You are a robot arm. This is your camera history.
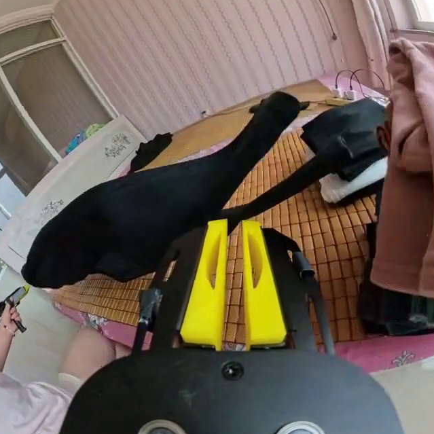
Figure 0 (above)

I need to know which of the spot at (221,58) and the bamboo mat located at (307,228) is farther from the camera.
The spot at (221,58).

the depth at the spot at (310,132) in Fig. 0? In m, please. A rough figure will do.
0.49 m.

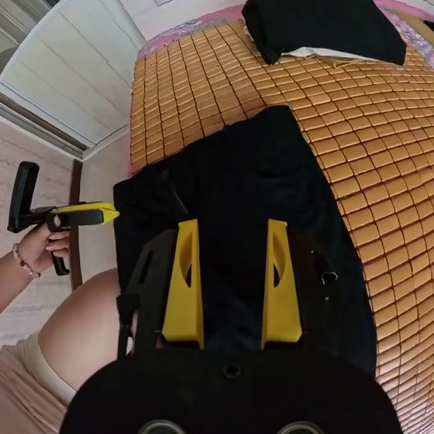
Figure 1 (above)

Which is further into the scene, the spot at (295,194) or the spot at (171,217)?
The spot at (171,217).

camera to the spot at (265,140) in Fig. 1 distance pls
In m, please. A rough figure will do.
0.25 m.

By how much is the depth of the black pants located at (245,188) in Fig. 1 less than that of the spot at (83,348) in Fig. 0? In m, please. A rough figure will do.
0.29 m.

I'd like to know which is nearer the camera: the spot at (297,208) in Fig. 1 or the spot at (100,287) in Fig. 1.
The spot at (297,208) in Fig. 1.

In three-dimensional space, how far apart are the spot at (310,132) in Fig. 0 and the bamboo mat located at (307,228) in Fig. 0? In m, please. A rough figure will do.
0.29 m.

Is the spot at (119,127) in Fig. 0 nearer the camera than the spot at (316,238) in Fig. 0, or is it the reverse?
The spot at (316,238) in Fig. 0.

